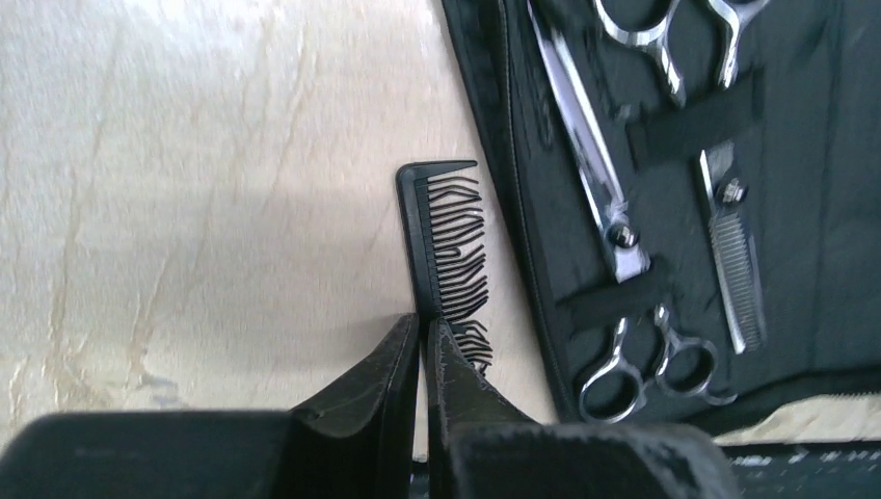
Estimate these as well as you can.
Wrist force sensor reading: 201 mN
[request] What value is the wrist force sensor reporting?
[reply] The wrist force sensor is reporting 201 mN.
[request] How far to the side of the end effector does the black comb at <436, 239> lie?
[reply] About 0.5 cm right.
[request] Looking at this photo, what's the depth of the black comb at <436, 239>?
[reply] Somewhere near 13.9 cm.
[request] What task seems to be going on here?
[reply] The gripper seems to be picking up or placing a black comb next to a case of scissors.
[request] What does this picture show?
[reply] A dark gripper is positioned at a black comb on a pale, stained surface, beside an open black case holding metal scissors.
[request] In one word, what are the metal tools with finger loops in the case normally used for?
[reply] Cutting
